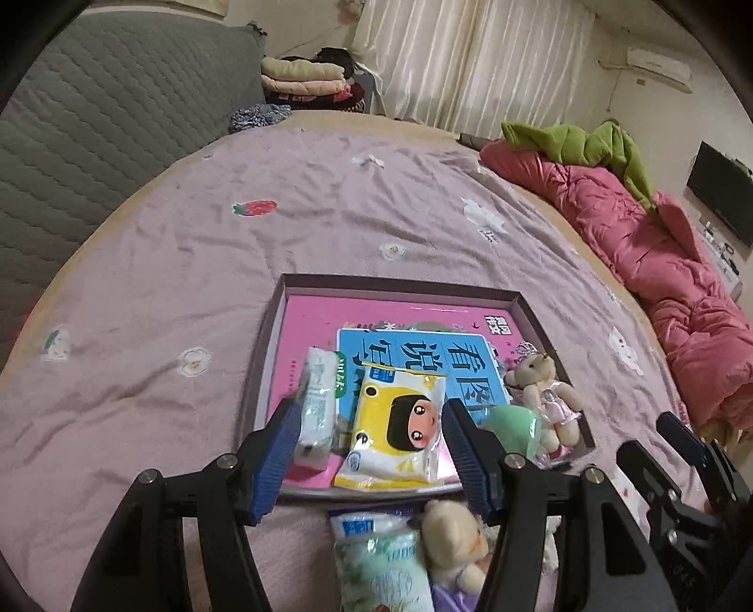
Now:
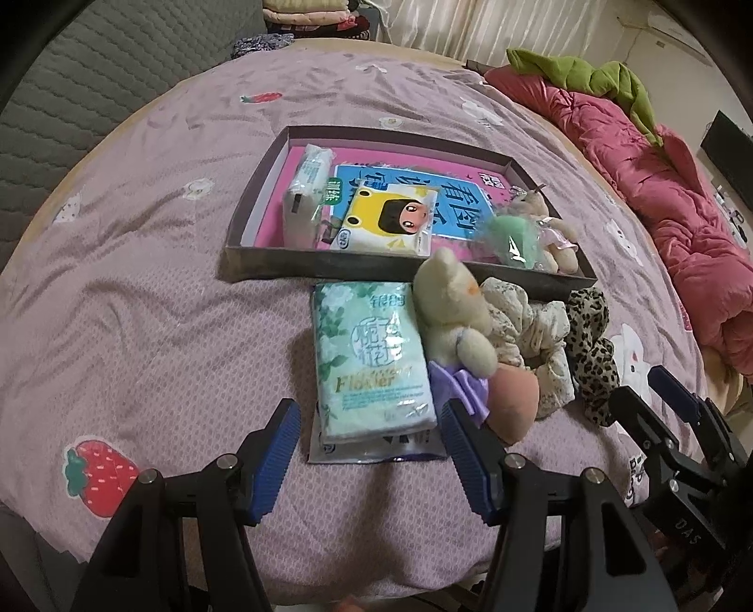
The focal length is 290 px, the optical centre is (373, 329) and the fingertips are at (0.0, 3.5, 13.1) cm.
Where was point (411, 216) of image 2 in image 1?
[419, 423]
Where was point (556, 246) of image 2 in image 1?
[560, 423]
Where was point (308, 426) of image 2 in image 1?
out of view
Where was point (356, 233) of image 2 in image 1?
[366, 456]
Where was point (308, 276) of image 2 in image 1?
[322, 502]
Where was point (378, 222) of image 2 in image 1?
[387, 434]
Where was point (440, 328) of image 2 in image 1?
[443, 569]
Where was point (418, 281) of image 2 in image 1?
[427, 533]
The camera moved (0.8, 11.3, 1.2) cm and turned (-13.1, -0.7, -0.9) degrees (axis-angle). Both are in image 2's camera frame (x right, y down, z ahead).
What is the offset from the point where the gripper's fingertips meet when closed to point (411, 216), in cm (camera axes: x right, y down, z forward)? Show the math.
Same point in image 1: (419, 423)
Lens distortion: too large to triangulate
Depth: about 21.8 cm
Right of the camera: about 3.0 cm
Down from the camera: about -9.0 cm
Offset = (right, down, depth) - fingertips = (3.0, -9.0, 21.8) - (0.0, 3.5, 13.1) = (3.0, -12.5, 8.7) cm
Between the fingers? no
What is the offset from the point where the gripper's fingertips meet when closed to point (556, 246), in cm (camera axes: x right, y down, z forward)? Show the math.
Same point in image 1: (560, 423)
Lens distortion: too large to triangulate
Depth: about 21.9 cm
Right of the camera: about 16.7 cm
Down from the camera: about -7.6 cm
Offset = (right, down, depth) - fingertips = (16.7, -7.6, 21.9) - (0.0, 3.5, 13.1) = (16.7, -11.1, 8.8) cm
Between the fingers? no
